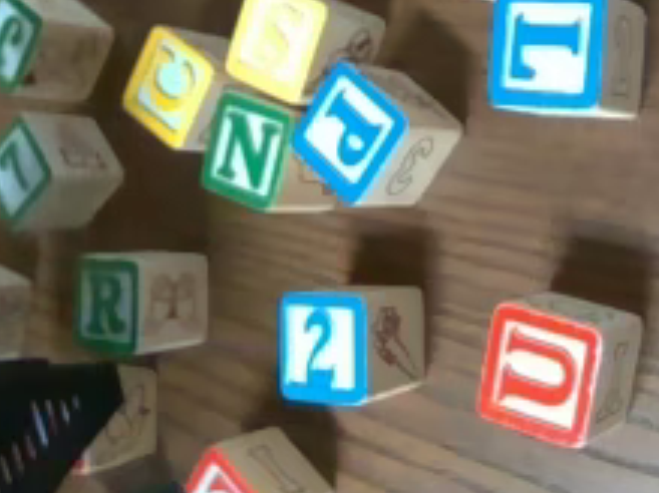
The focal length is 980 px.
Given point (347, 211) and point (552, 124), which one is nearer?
point (552, 124)

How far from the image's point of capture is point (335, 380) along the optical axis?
277 millimetres

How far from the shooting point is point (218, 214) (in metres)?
0.343

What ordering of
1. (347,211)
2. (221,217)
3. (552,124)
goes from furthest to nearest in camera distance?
(221,217), (347,211), (552,124)

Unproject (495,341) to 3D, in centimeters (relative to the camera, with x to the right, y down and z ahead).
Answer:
(4.2, 2.4, 24.5)

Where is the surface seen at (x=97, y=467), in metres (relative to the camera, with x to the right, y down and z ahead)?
(-0.076, 0.075, 0.361)

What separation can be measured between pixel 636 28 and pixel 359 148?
81 millimetres

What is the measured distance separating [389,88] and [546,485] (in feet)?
0.391

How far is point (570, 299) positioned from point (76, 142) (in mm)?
191

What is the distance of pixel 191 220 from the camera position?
0.351 metres

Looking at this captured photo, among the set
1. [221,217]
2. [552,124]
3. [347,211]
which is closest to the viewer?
[552,124]

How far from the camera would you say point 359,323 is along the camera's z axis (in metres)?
0.270

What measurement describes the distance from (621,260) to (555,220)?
0.073ft

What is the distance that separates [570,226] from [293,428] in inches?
4.62

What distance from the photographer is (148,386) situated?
1.183 ft

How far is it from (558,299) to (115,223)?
0.181 m

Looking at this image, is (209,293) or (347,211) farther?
(209,293)

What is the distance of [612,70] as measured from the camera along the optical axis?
0.229 metres

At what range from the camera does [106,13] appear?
0.373m

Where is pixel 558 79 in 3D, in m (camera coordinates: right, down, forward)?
(0.056, -0.041, 0.230)

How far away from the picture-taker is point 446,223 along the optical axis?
11.30 inches

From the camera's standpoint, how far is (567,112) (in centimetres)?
23.7
